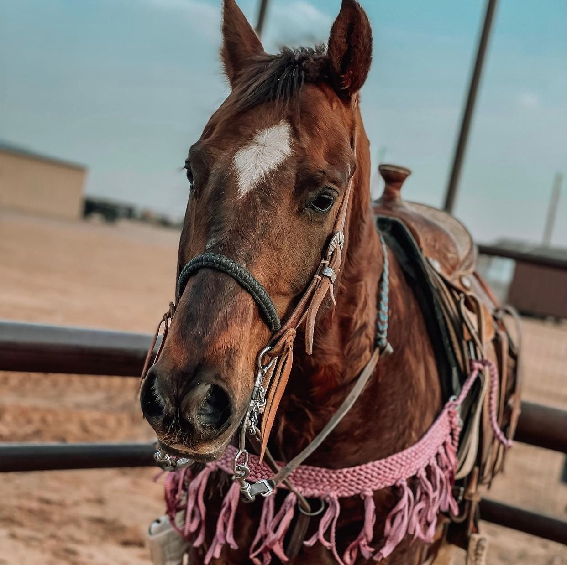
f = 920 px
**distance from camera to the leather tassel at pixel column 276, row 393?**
4.3 ft.

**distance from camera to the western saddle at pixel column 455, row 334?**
5.7 ft.

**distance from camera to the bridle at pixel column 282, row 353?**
4.3 ft.

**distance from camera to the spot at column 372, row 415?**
5.1 ft.

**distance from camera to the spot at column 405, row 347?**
5.3 ft.

